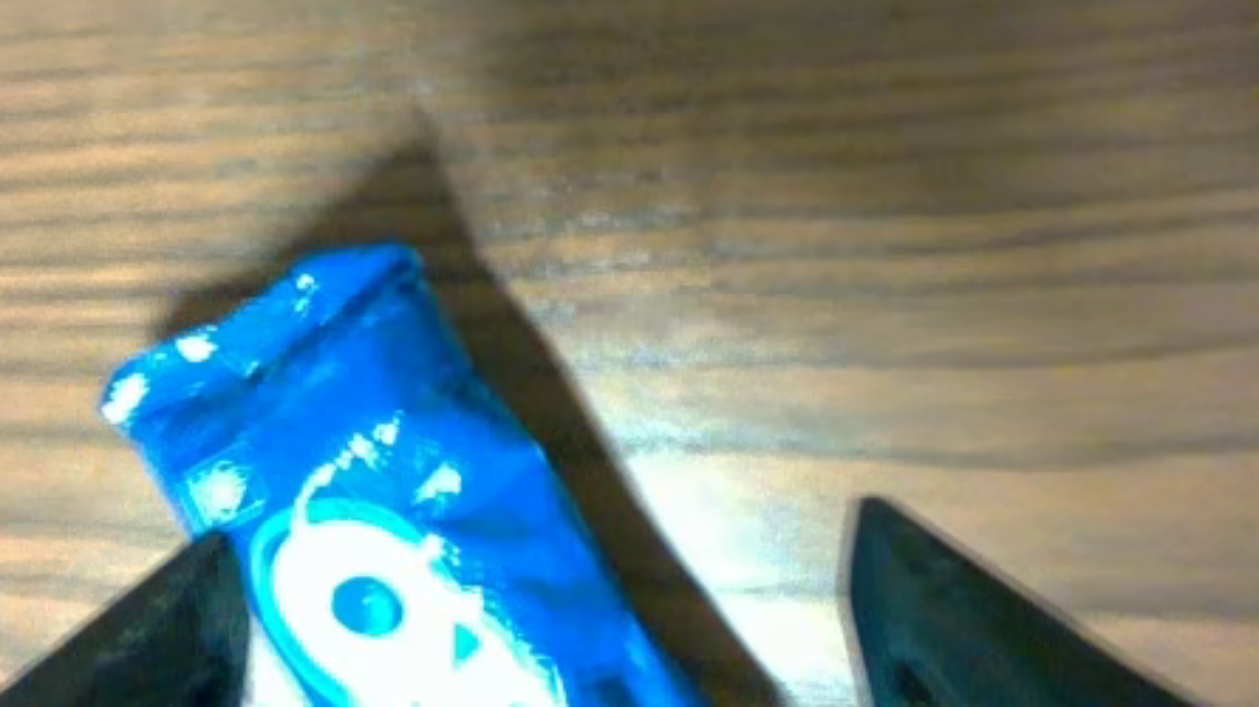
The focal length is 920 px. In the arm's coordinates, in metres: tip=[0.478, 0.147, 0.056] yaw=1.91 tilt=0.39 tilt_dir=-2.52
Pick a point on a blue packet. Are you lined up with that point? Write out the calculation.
Blue packet: pixel (318, 425)
Going straight down, the gripper lands at: (556, 470)
Offset right in the image ≈ -0.033 m
Offset up in the image ≈ 0.008 m
Image right, in the arm's axes = (cos(yaw), sin(yaw)) = (cos(1.91), sin(1.91)) = (-0.333, 0.943)
Image up, in the arm's axes = (-sin(yaw), cos(yaw)) = (-0.943, -0.333)
Move = offset right · image right + offset up · image up = -0.033 · (-0.333, 0.943) + 0.008 · (-0.943, -0.333) = (0.003, -0.034) m
New position = tip + move = (0.478, 0.147) + (0.003, -0.034) = (0.481, 0.113) m
Distance to move = √(0.003² + (-0.034)²) = 0.034 m
Lined up (within 0.02 m)? 0.034 ≥ 0.02, so no
